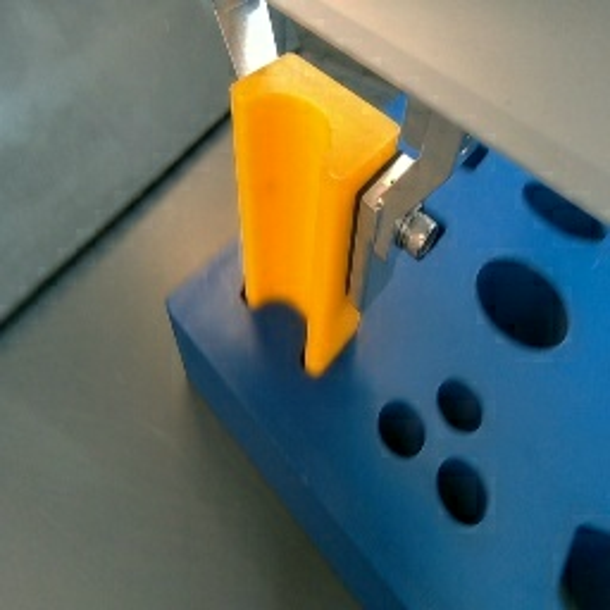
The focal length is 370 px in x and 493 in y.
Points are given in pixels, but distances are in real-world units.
Input: If I drew a straight line from pixel (x=120, y=375) to pixel (x=377, y=265), how long would it be? Roughly is fine.
Output: That's roughly 16 centimeters.
Input: What's the z-distance of pixel (x=596, y=349) from the camera? Roughly is fine.
Output: Approximately 16 centimeters.
Input: Which is the far one, pixel (x=377, y=265) or pixel (x=120, y=375)?
Output: Pixel (x=120, y=375) lies farther out.
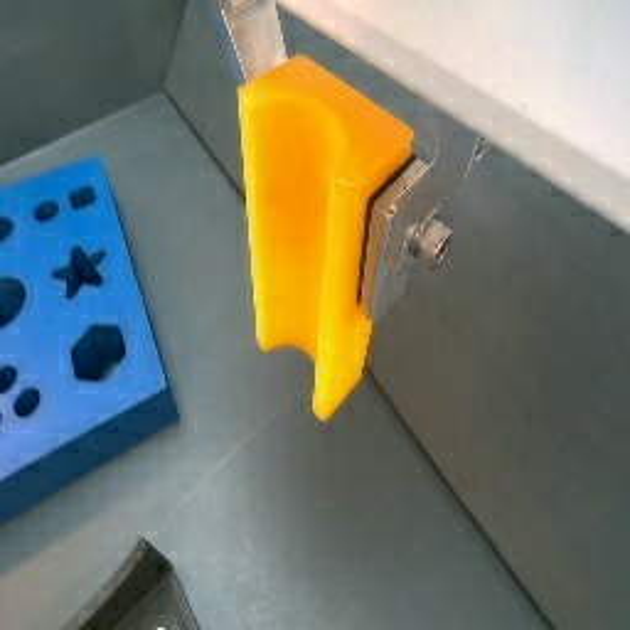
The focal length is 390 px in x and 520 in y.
Input: If I drew a straight line from pixel (x=463, y=380) to pixel (x=527, y=232), how long would it be? Roughly is fine.
Output: That's roughly 10 centimeters.
Input: What's the z-distance of pixel (x=463, y=380) from the camera? Roughly is fine.
Output: Approximately 32 centimeters.
Input: Which is the far one, pixel (x=407, y=168) or pixel (x=294, y=594)?
Output: Pixel (x=294, y=594) lies farther out.
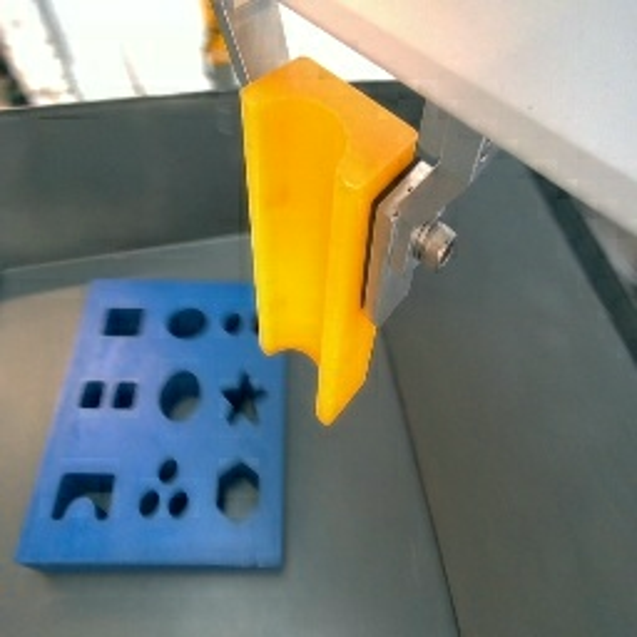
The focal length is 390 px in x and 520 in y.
Input: If I drew a straight line from pixel (x=215, y=262) to pixel (x=436, y=391), how long would it be? Roughly is fine.
Output: That's roughly 31 centimeters.
Input: What's the z-distance of pixel (x=272, y=125) from the camera? Roughly is fine.
Output: Approximately 12 centimeters.
Input: Which is the far one, pixel (x=379, y=255) or pixel (x=103, y=294)?
Output: Pixel (x=103, y=294) lies farther out.
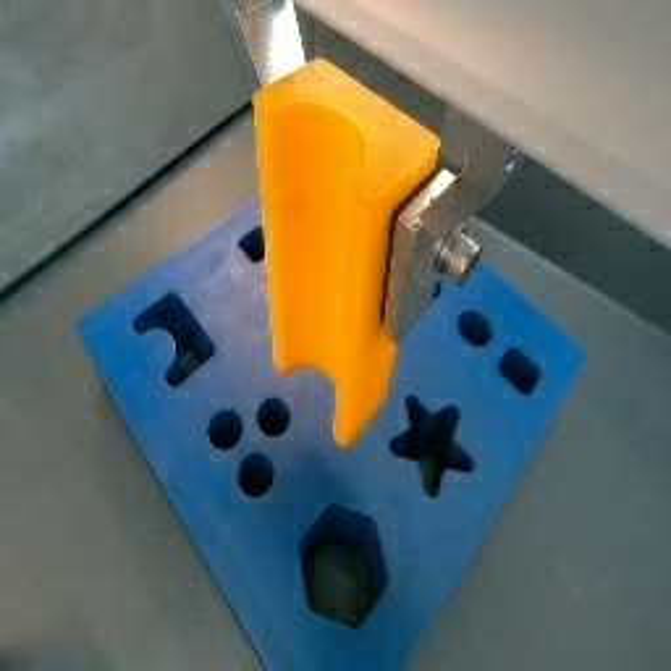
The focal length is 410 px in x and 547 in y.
Input: If I drew a straight line from pixel (x=153, y=389) to pixel (x=40, y=454), how long would it be? Roughly is fine.
Output: That's roughly 10 centimeters.
Input: What's the z-distance of pixel (x=166, y=360) from the camera? Roughly is fine.
Output: Approximately 24 centimeters.
Input: Which is the far one, pixel (x=114, y=373) or pixel (x=276, y=517)?
Output: Pixel (x=114, y=373) lies farther out.
